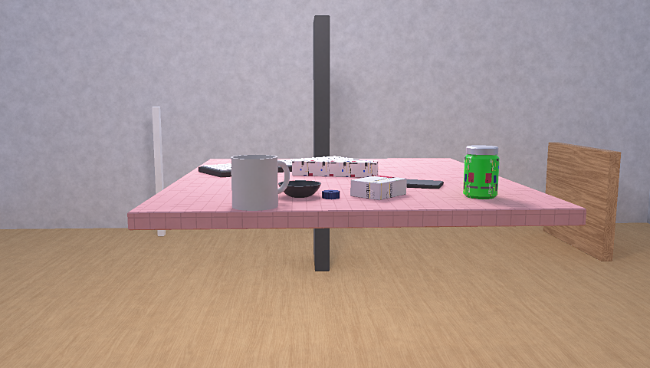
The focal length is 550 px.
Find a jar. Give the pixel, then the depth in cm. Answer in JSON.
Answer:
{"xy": [481, 172], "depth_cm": 98.7}

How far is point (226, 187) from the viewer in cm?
113.7

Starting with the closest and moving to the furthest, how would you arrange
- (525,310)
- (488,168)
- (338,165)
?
1. (488,168)
2. (338,165)
3. (525,310)

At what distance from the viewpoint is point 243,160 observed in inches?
34.78

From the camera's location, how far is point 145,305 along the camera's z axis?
2.669 m

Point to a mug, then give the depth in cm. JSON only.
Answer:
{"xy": [257, 182], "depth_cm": 88.7}

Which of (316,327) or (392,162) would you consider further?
(316,327)

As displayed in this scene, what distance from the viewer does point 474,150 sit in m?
0.991

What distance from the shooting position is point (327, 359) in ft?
6.913

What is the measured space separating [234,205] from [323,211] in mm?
147

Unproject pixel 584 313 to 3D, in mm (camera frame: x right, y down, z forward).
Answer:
(1210, 606, 2568)

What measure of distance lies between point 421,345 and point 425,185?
1303 mm

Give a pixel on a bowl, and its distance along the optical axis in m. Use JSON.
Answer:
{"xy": [301, 190], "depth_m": 0.993}

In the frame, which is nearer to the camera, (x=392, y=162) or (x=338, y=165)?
(x=338, y=165)

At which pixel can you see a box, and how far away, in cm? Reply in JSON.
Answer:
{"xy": [378, 187], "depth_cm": 98.6}

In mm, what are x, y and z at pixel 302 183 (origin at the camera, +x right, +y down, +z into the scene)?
(-44, -1, 1064)

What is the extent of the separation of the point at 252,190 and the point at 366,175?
1.478 feet

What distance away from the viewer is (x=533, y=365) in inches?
81.32

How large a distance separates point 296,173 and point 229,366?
41.72 inches

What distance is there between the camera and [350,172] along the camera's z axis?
4.231 ft

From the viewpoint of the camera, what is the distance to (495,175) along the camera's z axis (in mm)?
994
